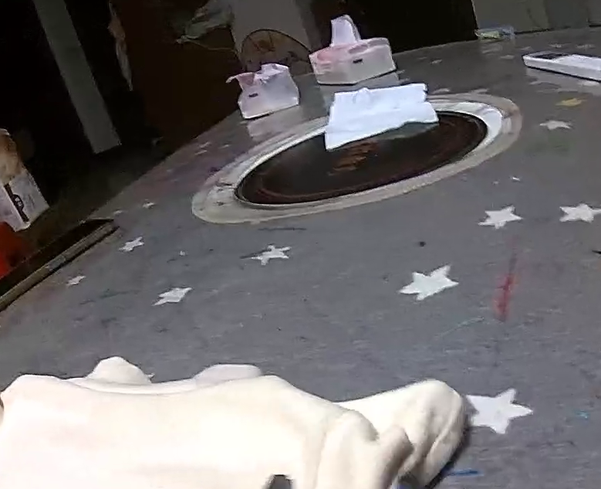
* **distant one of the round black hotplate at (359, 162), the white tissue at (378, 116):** white tissue
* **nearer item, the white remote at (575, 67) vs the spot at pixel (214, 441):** spot at pixel (214, 441)
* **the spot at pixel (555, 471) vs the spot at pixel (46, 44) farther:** spot at pixel (46, 44)
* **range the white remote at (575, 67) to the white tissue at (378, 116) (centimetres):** 22.7
